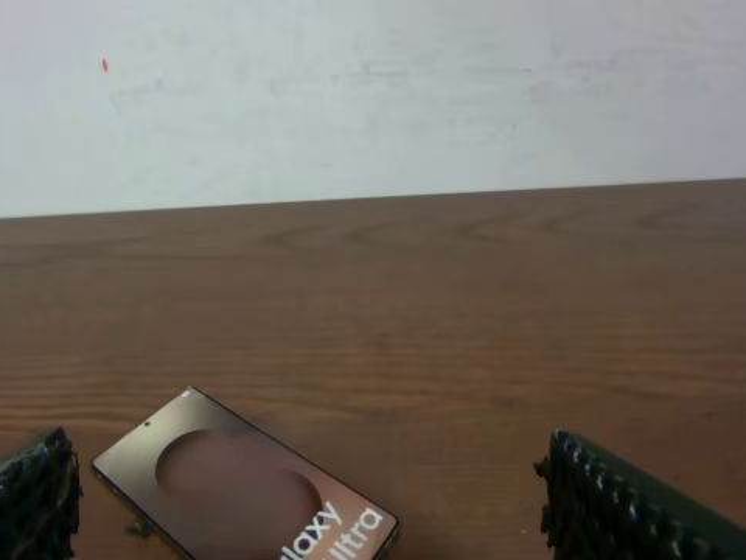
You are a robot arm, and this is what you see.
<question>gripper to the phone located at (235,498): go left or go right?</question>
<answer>Left.</answer>
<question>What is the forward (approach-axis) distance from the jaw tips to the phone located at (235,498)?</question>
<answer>About 11.9 centimeters.</answer>
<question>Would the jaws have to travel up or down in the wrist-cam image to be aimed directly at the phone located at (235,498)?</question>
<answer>Down.</answer>
